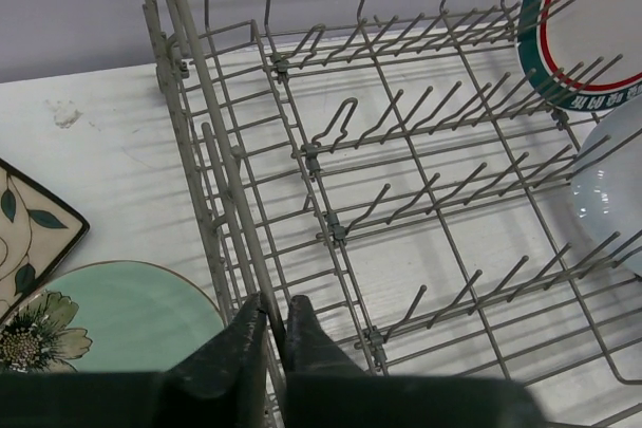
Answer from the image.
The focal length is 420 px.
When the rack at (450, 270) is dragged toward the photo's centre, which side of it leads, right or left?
left
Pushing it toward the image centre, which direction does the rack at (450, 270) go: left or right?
left
